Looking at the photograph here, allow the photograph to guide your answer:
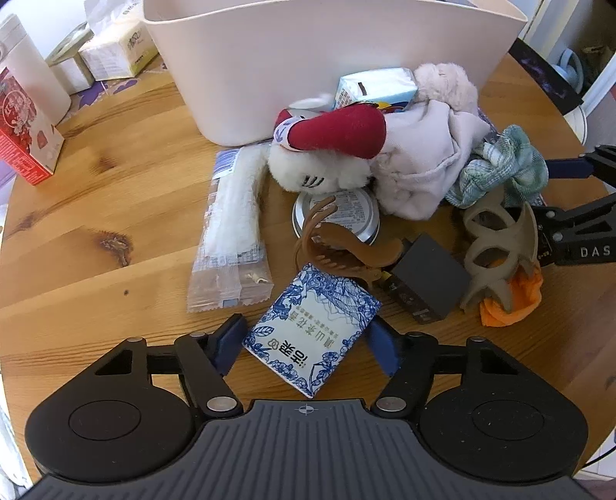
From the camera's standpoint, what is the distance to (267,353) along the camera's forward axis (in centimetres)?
12.7

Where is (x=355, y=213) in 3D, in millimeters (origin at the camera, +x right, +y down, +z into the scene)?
(26, -25, 158)

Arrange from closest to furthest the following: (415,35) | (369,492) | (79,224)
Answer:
(369,492)
(415,35)
(79,224)

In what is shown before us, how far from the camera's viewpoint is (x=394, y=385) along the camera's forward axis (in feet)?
0.227

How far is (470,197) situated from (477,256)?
0.127 ft

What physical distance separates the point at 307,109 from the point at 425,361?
5.51 inches

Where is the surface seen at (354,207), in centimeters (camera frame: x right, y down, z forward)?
(2.5, -2.8, 15.9)

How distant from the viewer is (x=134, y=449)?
0.040m

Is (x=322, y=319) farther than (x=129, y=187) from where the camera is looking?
No

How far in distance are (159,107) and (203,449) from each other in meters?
0.229

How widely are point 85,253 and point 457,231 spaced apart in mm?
270

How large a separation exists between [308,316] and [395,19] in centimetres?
15.8

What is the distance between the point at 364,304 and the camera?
0.139m

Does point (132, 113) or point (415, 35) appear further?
point (132, 113)

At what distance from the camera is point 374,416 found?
58 mm

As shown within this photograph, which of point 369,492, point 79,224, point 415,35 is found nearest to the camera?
point 369,492

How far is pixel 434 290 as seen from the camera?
13.6 centimetres

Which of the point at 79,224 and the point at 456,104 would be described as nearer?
the point at 456,104

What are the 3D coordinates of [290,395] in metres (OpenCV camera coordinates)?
(-0.011, 0.079, 0.150)

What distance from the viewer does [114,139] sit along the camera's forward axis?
0.578ft

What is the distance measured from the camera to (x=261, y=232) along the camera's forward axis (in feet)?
0.554

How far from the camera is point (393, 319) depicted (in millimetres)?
163

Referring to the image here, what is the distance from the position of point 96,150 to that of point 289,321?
8.21 inches
